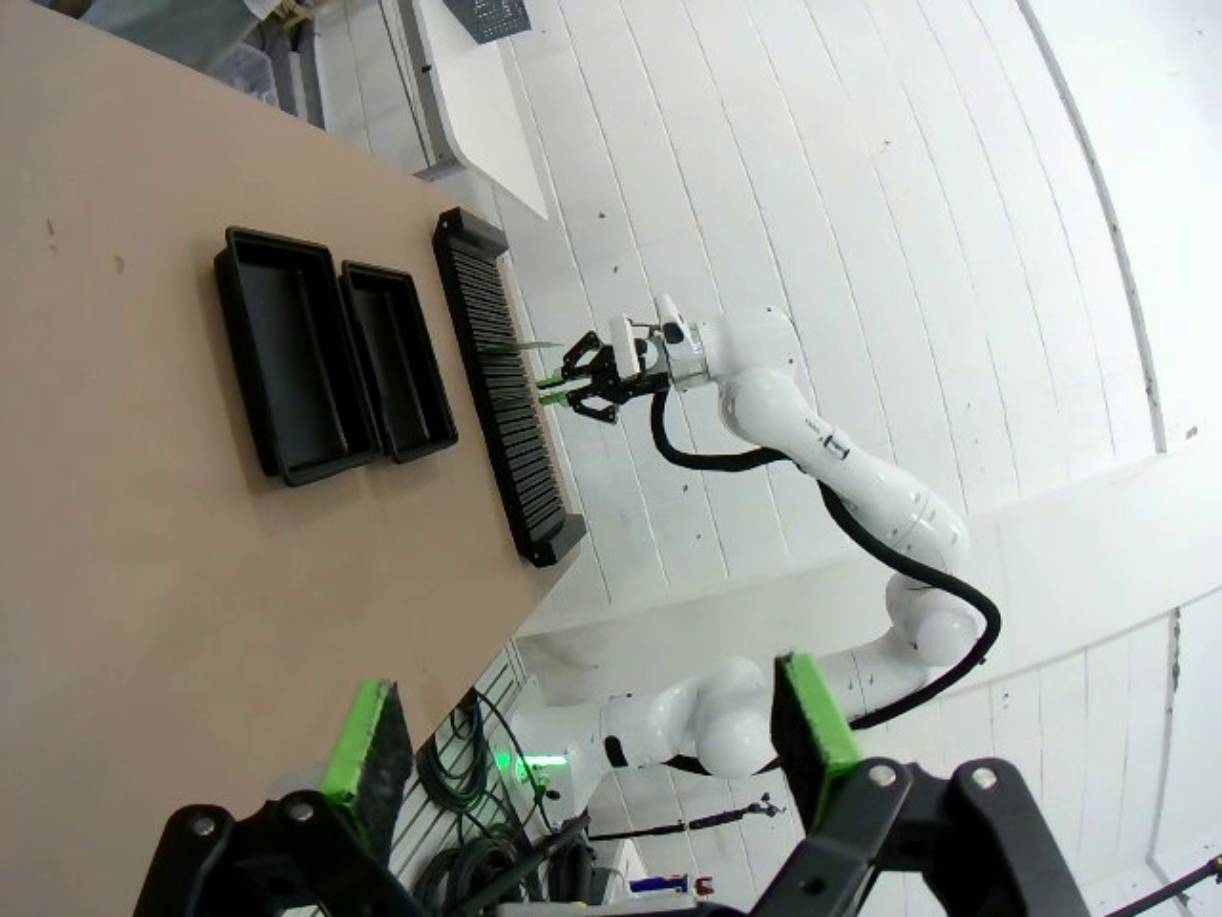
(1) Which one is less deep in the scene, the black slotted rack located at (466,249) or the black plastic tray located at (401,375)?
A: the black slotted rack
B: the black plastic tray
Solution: B
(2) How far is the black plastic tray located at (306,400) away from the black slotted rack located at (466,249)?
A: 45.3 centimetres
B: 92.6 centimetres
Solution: A
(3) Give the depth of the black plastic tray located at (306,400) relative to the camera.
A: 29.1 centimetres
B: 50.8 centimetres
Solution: B
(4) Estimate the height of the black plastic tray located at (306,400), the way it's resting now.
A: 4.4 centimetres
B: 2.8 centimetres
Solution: B
